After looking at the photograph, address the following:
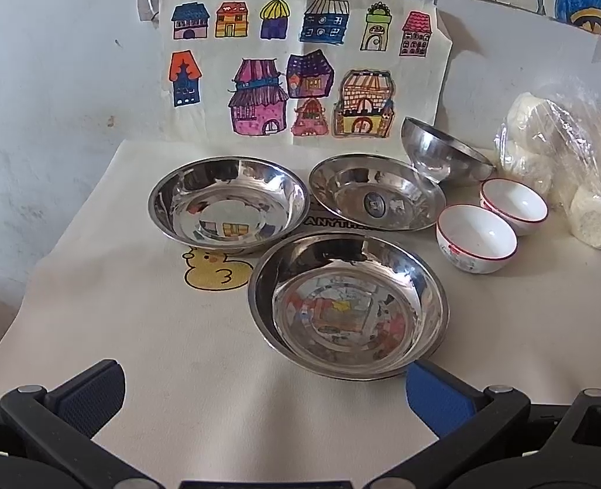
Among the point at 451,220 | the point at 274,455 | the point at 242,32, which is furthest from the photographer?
the point at 242,32

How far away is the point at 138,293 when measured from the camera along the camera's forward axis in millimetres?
376

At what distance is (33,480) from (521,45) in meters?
0.644

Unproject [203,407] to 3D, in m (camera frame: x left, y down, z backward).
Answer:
(0.069, 0.118, -0.296)

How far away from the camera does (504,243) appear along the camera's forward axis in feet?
1.393

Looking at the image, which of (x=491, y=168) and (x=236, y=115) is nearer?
(x=491, y=168)

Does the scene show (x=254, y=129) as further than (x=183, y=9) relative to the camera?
Yes

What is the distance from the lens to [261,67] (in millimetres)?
538

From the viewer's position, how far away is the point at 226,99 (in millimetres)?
567

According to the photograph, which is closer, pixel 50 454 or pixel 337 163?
pixel 50 454

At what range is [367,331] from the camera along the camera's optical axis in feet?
1.153

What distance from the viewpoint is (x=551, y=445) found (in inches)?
2.61

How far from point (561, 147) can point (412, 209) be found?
21.1cm

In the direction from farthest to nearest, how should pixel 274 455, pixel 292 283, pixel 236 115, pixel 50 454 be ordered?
1. pixel 236 115
2. pixel 292 283
3. pixel 274 455
4. pixel 50 454

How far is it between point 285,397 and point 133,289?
6.92 inches

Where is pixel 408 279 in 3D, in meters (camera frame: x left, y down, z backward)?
(-0.097, 0.031, -0.383)

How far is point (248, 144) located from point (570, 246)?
17.75 inches

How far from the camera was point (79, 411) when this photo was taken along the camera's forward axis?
0.328 ft

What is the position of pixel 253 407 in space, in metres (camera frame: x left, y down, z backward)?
(0.033, 0.117, -0.300)

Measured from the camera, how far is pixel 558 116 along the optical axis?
44.4 centimetres

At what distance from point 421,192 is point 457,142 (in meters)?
0.096

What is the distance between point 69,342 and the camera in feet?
1.074

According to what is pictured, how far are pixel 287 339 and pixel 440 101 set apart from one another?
16.06 inches
